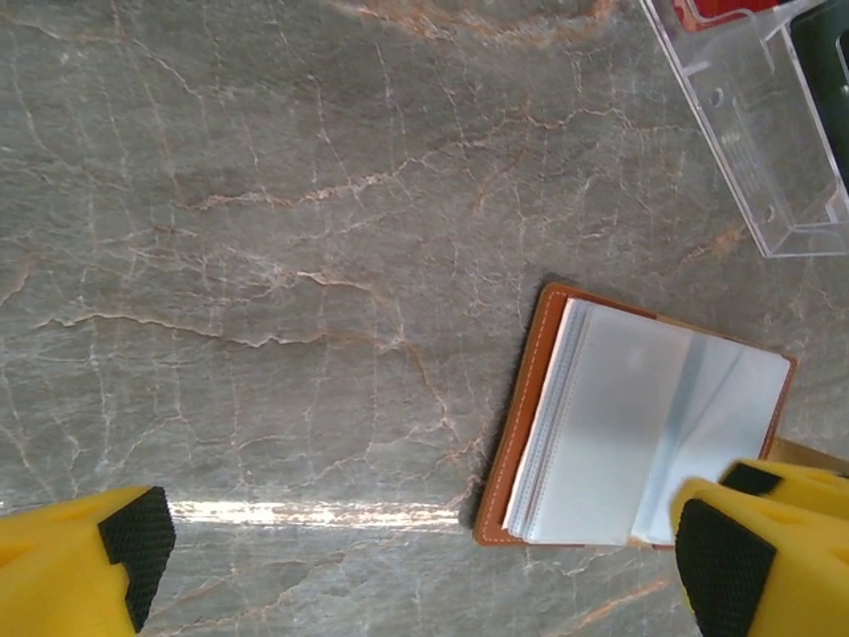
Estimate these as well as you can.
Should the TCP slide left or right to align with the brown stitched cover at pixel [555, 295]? right
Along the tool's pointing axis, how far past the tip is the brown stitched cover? 111 mm
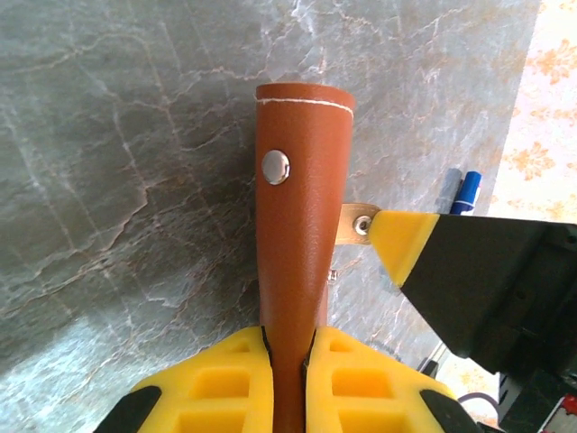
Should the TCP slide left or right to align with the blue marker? right
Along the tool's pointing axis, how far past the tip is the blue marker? 253 mm
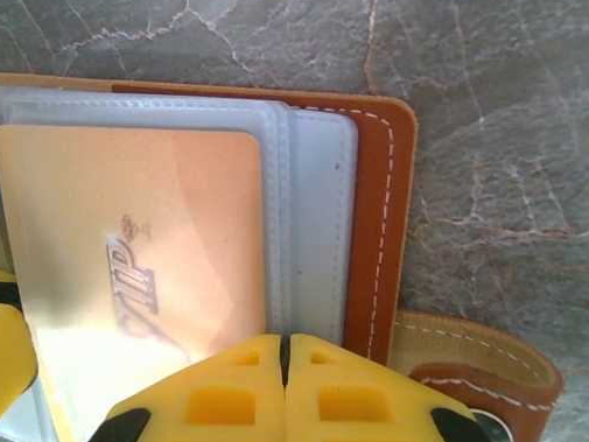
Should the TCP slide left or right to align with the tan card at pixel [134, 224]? left
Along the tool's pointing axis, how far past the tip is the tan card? 8 mm
